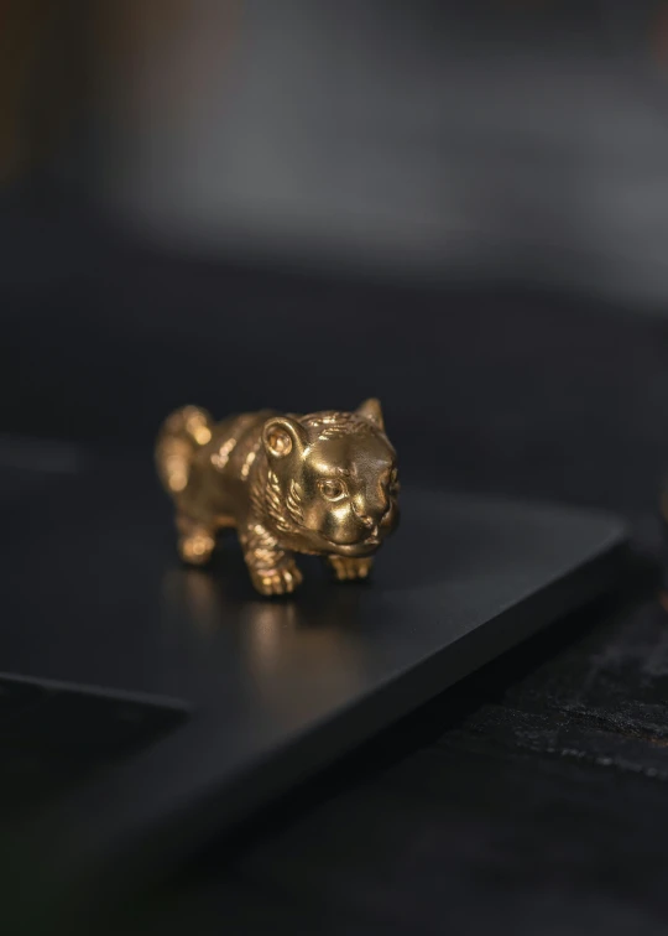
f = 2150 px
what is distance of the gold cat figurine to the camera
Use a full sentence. The gold cat figurine is at a depth of 286 millimetres.
